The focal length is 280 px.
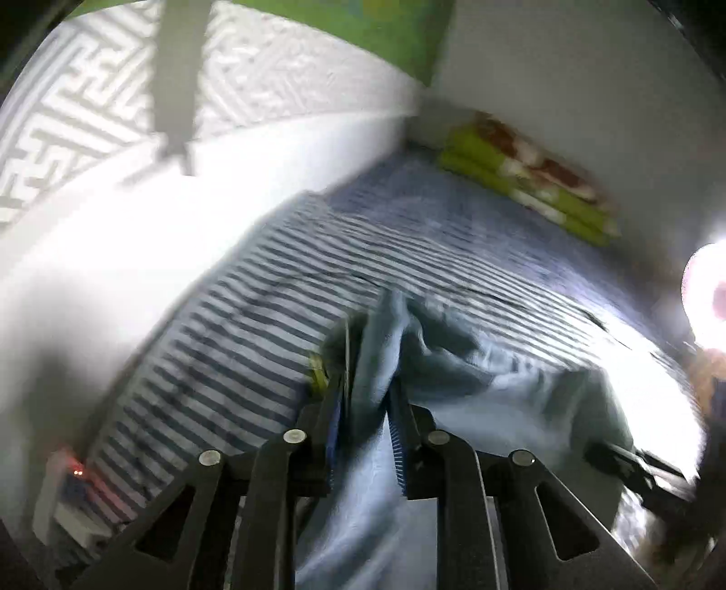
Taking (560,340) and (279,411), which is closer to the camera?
(279,411)

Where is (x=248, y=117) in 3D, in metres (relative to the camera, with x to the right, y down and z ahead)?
(-0.102, -0.166, 0.196)

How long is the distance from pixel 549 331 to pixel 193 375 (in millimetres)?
577

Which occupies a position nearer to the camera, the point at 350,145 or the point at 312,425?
the point at 312,425

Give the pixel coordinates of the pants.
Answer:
(454, 377)

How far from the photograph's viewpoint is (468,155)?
104.0 cm

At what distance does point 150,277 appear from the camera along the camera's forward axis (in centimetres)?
24.3

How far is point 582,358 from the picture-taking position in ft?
1.352

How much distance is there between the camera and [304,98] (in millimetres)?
261

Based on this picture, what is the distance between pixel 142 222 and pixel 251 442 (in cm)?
24.2

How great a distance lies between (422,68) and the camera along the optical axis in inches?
29.27

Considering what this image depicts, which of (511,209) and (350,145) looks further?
(511,209)

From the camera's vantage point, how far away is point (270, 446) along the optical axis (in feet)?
0.227

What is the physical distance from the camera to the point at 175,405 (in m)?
0.242

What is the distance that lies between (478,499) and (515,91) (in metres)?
1.714

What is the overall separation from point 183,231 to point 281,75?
0.201m

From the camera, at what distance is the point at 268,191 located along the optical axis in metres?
0.405

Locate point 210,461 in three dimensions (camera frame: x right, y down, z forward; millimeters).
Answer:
(-42, 44, 60)

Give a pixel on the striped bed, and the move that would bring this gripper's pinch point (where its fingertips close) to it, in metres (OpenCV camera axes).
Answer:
[254, 345], offset (-0.131, 0.017, 0.190)
